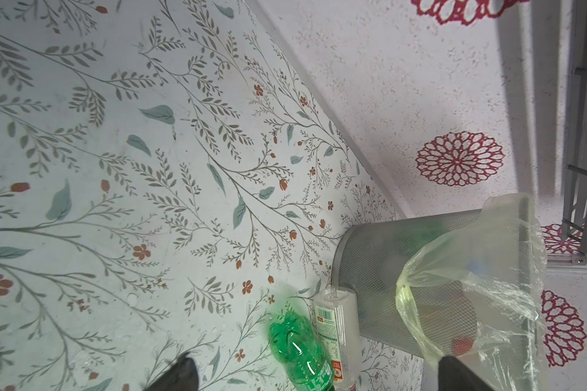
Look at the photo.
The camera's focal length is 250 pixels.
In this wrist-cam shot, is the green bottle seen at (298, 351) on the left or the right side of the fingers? left
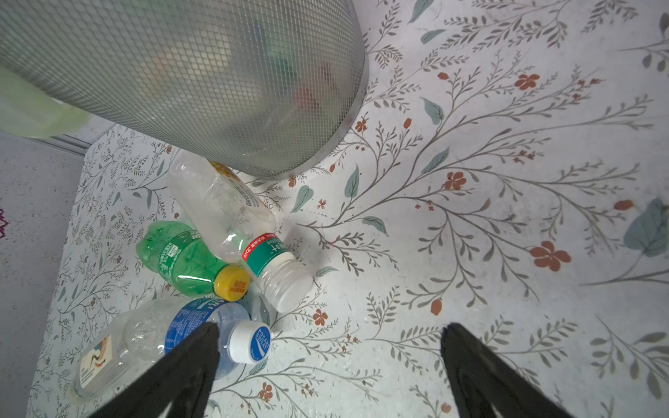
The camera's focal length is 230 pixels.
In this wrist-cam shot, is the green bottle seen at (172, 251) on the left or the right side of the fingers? left
